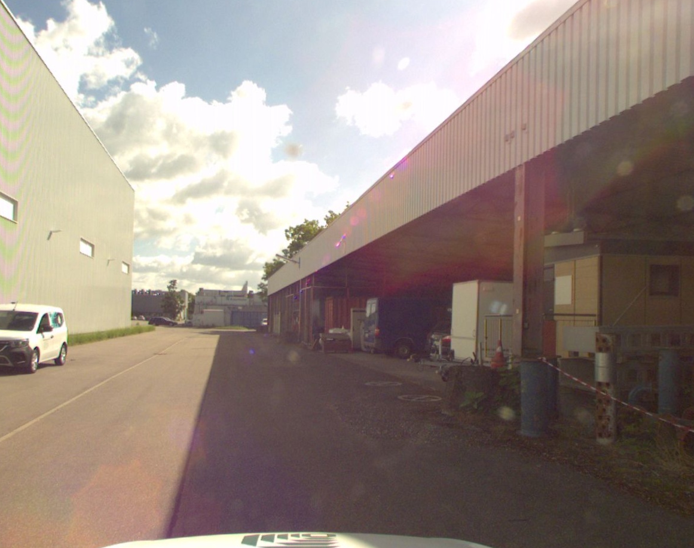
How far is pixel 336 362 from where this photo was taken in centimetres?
1989

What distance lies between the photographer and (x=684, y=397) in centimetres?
834

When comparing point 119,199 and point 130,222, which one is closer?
point 119,199

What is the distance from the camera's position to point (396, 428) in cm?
791

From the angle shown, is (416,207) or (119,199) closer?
(416,207)

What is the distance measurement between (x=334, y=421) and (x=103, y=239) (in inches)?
1618

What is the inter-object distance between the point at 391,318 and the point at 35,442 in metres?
16.2

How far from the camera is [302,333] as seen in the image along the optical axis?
35.0m

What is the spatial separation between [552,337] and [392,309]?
455 inches

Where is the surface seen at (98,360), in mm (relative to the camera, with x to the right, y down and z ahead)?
(-8906, 3039, 19532)

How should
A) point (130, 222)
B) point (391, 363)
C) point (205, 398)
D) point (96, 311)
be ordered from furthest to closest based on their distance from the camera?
point (130, 222)
point (96, 311)
point (391, 363)
point (205, 398)

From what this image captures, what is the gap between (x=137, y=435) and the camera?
23.8 feet

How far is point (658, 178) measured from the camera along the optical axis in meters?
15.2

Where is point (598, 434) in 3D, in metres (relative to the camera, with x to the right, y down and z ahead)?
(2.96, 1.92, 7.25)

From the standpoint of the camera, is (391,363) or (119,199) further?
(119,199)

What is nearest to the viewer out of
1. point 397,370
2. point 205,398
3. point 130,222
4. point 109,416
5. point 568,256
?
point 109,416

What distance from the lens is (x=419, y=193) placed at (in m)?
14.1

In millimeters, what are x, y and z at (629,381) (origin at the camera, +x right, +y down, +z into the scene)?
(3693, 1444, 8174)

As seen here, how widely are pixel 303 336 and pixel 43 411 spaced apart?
84.9ft

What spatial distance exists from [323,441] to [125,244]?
51585mm

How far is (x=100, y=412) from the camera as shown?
9.15m

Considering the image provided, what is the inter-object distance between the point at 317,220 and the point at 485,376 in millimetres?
64342

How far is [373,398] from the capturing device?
427 inches
